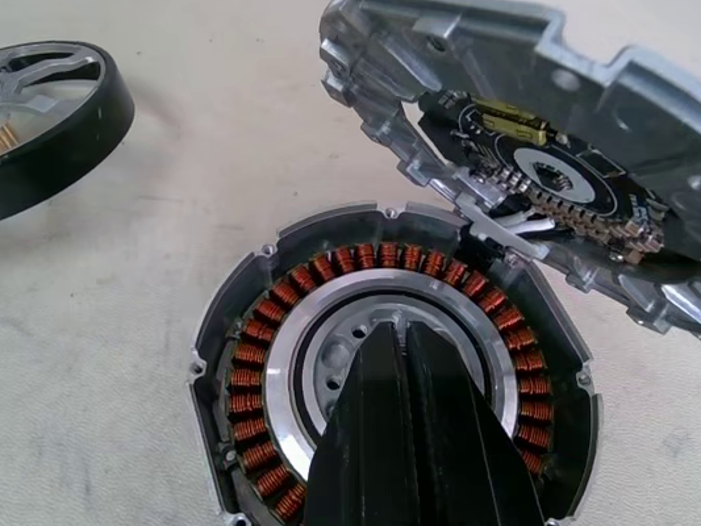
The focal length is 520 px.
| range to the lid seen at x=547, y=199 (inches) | 3.8 |
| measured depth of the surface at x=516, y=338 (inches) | 4.9 |
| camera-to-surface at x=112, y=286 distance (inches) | 6.0 |
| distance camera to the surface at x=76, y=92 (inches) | 6.6 |
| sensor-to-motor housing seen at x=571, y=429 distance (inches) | 4.6 |
